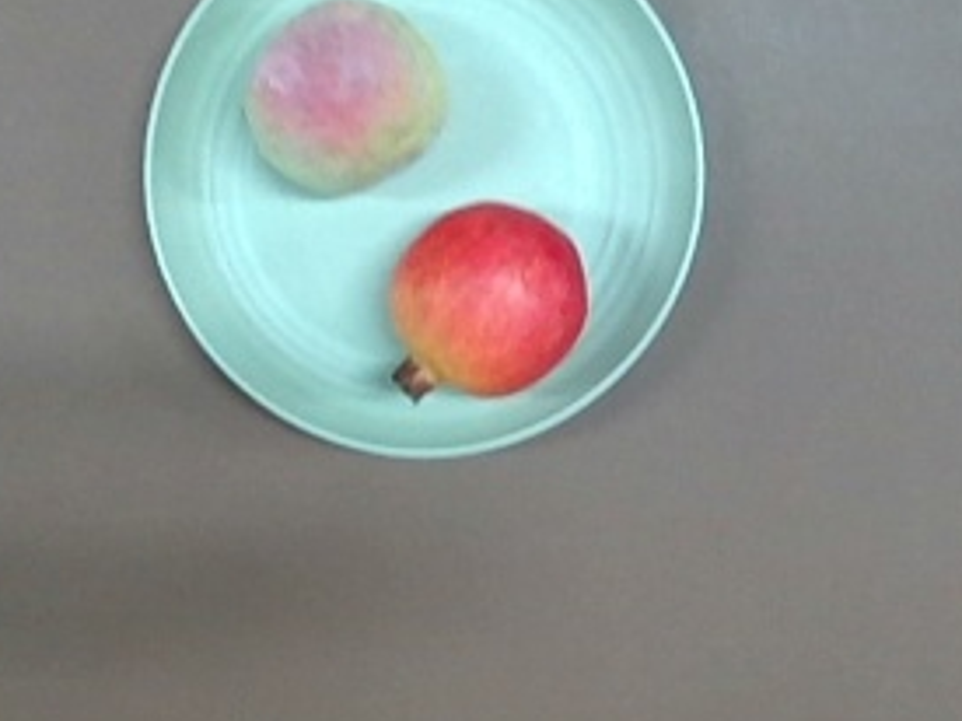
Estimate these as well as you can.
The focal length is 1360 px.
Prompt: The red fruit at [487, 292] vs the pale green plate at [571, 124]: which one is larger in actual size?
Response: the pale green plate

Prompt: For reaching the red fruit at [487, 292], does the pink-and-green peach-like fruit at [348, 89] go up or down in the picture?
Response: down

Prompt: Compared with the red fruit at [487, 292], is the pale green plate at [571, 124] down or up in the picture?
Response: up

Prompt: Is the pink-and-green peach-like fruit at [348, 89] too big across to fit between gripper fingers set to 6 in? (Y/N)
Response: N

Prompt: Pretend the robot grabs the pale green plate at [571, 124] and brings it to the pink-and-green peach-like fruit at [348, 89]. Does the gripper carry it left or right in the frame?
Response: left

